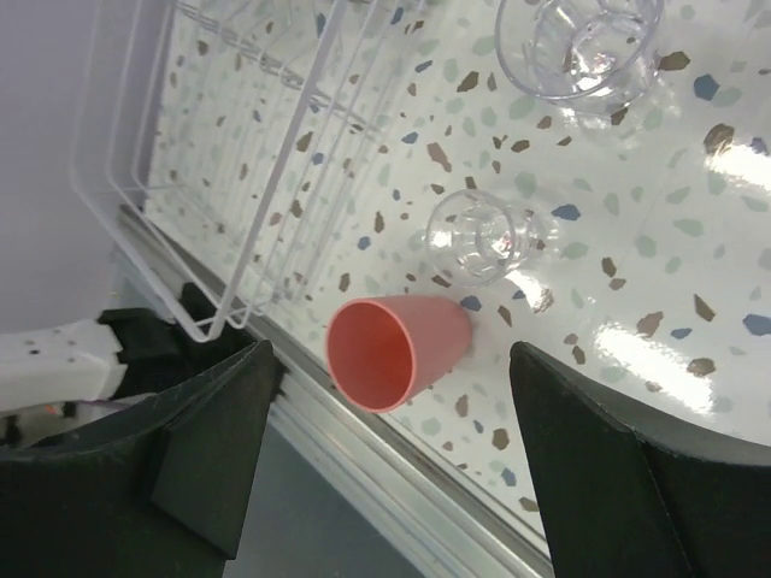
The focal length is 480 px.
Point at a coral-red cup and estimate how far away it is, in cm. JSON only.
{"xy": [392, 346], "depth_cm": 38.6}
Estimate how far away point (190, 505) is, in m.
0.09
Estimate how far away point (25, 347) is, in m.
0.38
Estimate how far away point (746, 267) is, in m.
0.28
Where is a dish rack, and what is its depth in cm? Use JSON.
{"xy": [247, 187], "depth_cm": 53.3}
